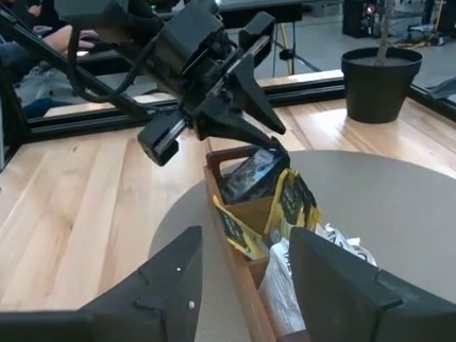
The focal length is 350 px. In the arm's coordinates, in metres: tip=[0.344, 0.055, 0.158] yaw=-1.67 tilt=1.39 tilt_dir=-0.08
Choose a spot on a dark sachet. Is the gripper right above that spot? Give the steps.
Dark sachet: pixel (251, 172)
Spot straight below the gripper: below the image
Error right in the image ≈ 0.013 m
Error up in the image ≈ 0.226 m
Image right, in the arm's axes = (cos(yaw), sin(yaw)) = (cos(-1.67), sin(-1.67)) = (-0.099, -0.995)
Image up, in the arm's axes = (-sin(yaw), cos(yaw)) = (0.995, -0.099)
Move = error right × image right + error up × image up = 0.013 × (-0.099, -0.995) + 0.226 × (0.995, -0.099) = (0.224, -0.035) m
Goal = tip + move = (0.344, 0.055) + (0.224, -0.035) = (0.568, 0.020) m
Distance to move = √(0.224² + (-0.035)²) = 0.227 m
Lined up (within 0.02 m)? 0.227 ≥ 0.02, so no
